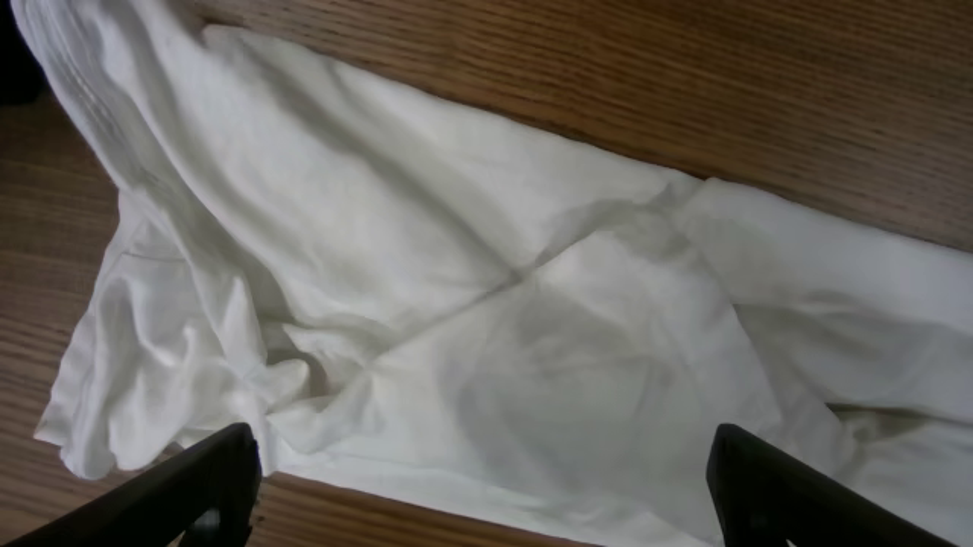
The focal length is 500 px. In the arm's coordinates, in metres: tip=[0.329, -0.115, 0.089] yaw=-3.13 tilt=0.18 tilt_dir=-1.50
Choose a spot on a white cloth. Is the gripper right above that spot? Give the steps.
White cloth: pixel (481, 309)
Spot straight below the gripper: (487, 295)
Error right in the picture ~ -0.003 m
Error up in the picture ~ -0.006 m
Picture right, in the arm's axes = (cos(yaw), sin(yaw)) = (cos(-3.13), sin(-3.13)) = (-1.000, -0.012)
Picture up, in the arm's axes = (-sin(yaw), cos(yaw)) = (0.012, -1.000)
Move = error right * picture right + error up * picture up = -0.003 * (-1.000, -0.012) + (-0.006) * (0.012, -1.000) = (0.003, 0.006) m
Goal = tip + move = (0.329, -0.115) + (0.003, 0.006) = (0.332, -0.109) m
Distance to move = sqrt(0.003**2 + 0.006**2) = 0.007 m
Lined up (within 0.02 m)? 0.007 < 0.02, so yes
